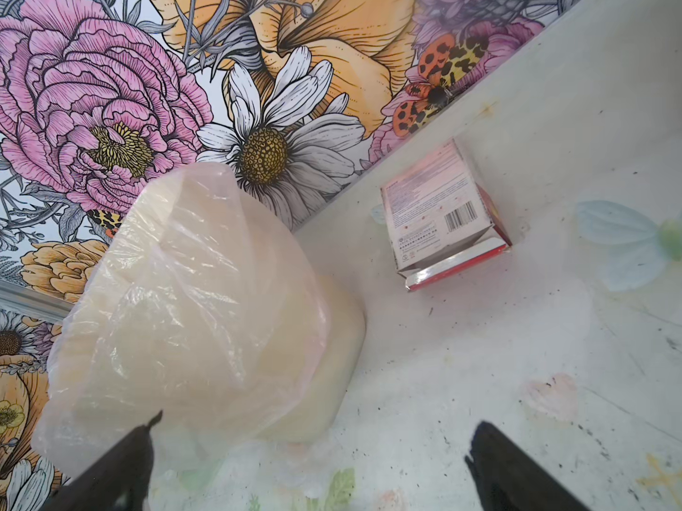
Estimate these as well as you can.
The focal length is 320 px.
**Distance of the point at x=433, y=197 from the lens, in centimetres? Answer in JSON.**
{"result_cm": 36.7}

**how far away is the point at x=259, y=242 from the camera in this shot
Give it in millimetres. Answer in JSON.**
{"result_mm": 239}

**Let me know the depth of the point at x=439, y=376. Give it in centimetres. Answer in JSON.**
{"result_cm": 32.6}

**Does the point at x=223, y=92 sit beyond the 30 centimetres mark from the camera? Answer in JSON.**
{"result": true}

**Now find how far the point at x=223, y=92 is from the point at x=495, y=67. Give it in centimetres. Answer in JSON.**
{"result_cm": 38.9}

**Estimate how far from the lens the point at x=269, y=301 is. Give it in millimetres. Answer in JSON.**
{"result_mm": 221}

